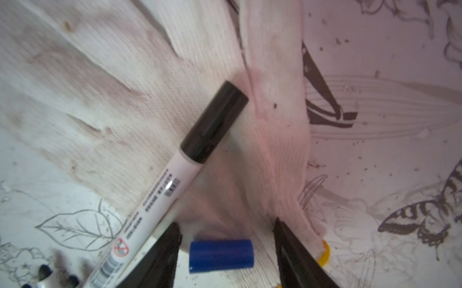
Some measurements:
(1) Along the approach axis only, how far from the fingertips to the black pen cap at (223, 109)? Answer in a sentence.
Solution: Along the tool axis, the black pen cap at (223, 109) sits beyond the tool tip by 5 millimeters.
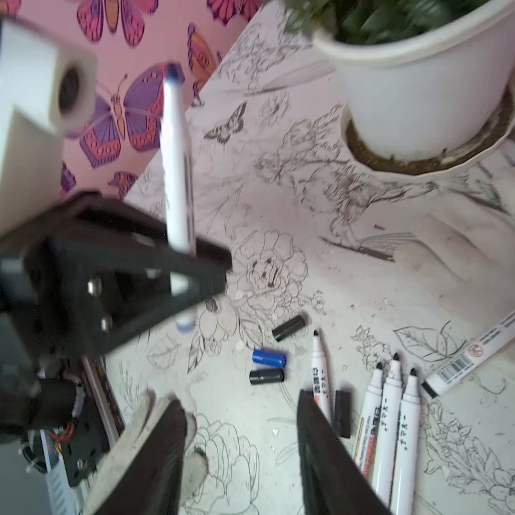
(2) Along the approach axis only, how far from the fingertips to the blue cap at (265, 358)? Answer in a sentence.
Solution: Along the tool axis, the blue cap at (265, 358) sits beyond the tool tip by 161 millimeters.
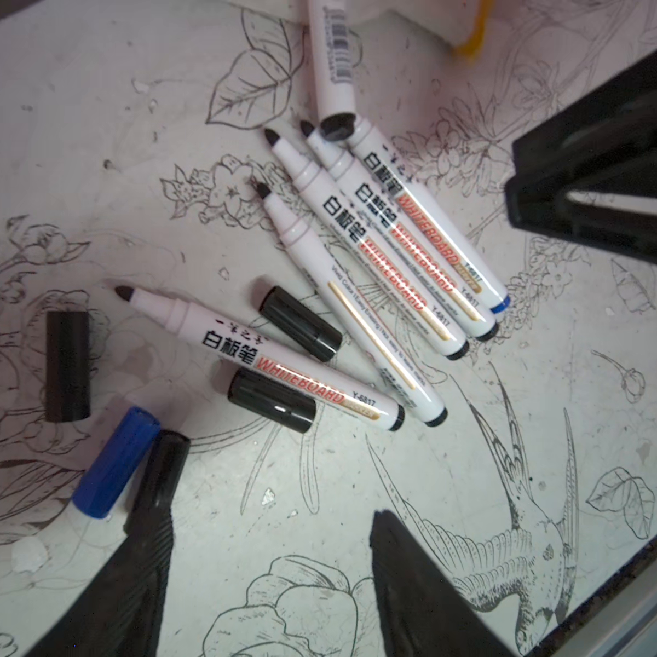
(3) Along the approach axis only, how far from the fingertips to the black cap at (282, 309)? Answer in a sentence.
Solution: Along the tool axis, the black cap at (282, 309) sits beyond the tool tip by 69 millimeters.
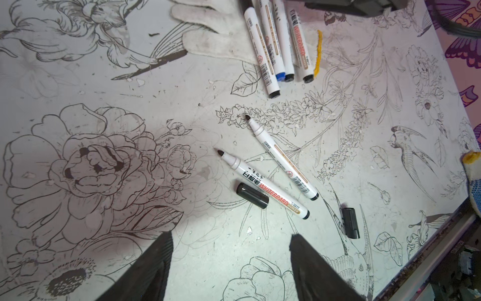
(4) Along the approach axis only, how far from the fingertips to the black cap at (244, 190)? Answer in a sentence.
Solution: Along the tool axis, the black cap at (244, 190) sits beyond the tool tip by 75 millimeters.
